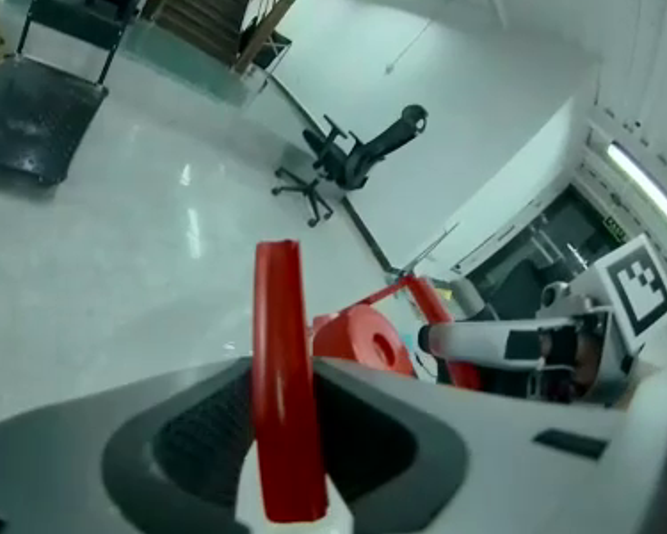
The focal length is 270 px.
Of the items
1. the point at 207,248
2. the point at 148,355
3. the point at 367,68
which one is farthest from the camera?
the point at 367,68

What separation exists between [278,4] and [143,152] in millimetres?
2903

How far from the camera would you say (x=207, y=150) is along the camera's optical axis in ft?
5.473

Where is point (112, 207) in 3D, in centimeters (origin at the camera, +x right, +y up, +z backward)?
(-90.6, 22.7, -86.1)

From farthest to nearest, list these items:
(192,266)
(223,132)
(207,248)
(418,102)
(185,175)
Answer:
(418,102), (223,132), (185,175), (207,248), (192,266)

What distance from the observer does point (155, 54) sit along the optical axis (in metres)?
1.447

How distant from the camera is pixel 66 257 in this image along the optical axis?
0.629m

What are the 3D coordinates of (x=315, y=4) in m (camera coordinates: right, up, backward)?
(-0.110, 5.200, -3.901)

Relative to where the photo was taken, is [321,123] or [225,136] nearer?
[225,136]

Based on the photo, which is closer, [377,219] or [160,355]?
[160,355]

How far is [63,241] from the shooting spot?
635 millimetres

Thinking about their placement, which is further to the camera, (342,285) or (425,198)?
(425,198)

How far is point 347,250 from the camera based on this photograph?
2.368m

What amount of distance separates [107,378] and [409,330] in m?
2.134

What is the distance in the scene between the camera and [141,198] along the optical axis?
100.4 cm

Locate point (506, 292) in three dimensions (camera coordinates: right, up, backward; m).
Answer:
(0.914, -0.153, -1.366)

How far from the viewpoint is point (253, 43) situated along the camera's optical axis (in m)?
2.633

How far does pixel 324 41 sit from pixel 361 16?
0.773 metres

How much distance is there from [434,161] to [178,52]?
277.6 centimetres

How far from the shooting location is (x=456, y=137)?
7.699 ft

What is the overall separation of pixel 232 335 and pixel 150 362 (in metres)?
0.342

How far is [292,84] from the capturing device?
405.2 centimetres

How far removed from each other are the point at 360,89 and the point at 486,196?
2.114 metres
